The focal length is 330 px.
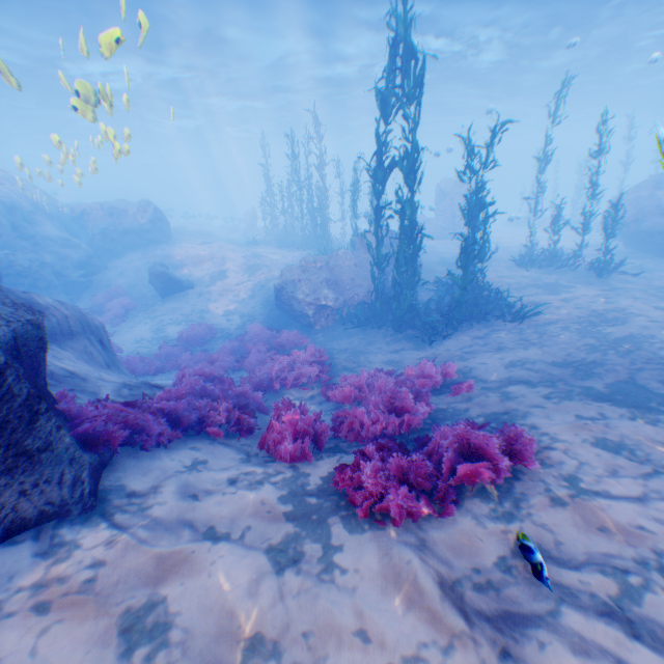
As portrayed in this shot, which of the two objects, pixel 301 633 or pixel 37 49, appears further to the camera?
pixel 37 49

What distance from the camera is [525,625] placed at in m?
2.40

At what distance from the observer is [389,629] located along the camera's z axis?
2.39 meters

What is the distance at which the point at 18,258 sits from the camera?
14.1 metres

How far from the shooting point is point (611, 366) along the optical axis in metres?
6.57

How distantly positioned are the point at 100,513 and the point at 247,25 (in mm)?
25344

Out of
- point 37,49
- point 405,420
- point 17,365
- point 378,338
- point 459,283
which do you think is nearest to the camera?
point 17,365

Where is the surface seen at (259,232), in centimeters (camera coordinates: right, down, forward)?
(-680, -935, 3133)

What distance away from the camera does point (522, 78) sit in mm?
29219

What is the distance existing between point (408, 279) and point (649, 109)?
2174 inches

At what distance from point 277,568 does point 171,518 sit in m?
1.24

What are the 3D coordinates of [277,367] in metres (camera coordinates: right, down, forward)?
(-1.40, 0.92, 8.52)

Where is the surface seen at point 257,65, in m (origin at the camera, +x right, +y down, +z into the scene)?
(-5.53, -19.84, 24.75)

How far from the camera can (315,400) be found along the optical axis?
751cm

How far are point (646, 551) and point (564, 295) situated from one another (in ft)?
32.4

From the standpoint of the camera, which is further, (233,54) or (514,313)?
(233,54)

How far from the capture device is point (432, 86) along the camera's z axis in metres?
30.5

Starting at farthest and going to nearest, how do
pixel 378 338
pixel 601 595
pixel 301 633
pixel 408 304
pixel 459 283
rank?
1. pixel 378 338
2. pixel 408 304
3. pixel 459 283
4. pixel 601 595
5. pixel 301 633

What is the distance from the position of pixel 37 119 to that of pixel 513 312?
51.8 meters

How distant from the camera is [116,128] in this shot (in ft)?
136

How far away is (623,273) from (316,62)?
24510 mm

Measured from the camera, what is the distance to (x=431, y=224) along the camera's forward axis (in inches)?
1032

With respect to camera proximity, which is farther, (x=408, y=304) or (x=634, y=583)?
(x=408, y=304)
